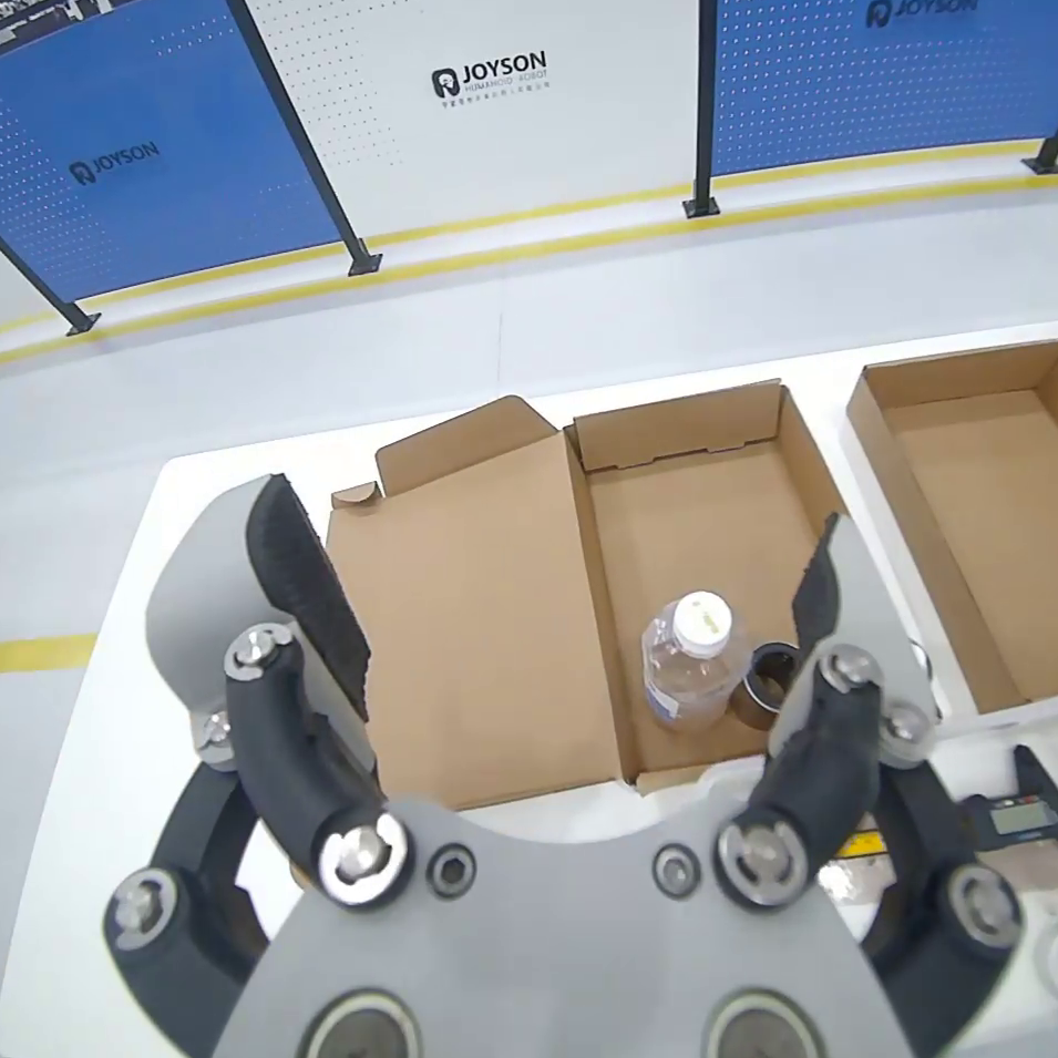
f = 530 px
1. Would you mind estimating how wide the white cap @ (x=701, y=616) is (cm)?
3.1 cm
